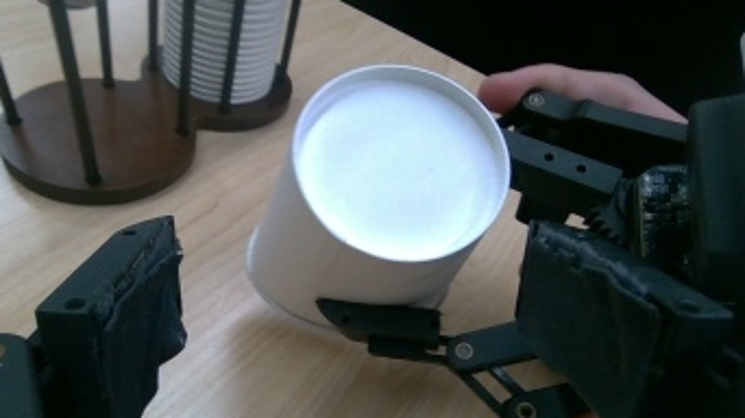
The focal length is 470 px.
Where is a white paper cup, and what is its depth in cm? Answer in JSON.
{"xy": [391, 190], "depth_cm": 12.3}
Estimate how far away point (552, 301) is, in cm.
8.3
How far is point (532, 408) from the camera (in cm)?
12.7
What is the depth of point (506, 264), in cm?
28.3
